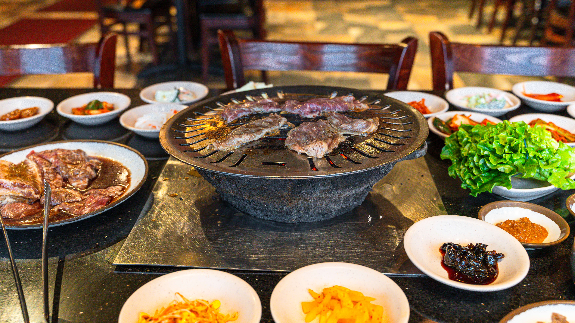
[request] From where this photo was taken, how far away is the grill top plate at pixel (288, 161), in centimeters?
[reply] It's roughly 54.5 centimeters from the lens.
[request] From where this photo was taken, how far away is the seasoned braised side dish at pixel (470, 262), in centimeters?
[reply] It's roughly 51.4 centimeters from the lens.
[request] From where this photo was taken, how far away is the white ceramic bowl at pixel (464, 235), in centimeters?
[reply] It's roughly 54.9 centimeters from the lens.
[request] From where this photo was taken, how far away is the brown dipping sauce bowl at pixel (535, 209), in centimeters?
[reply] It's roughly 58.3 centimeters from the lens.
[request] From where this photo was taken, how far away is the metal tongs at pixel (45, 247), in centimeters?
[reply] It's roughly 50.9 centimeters from the lens.
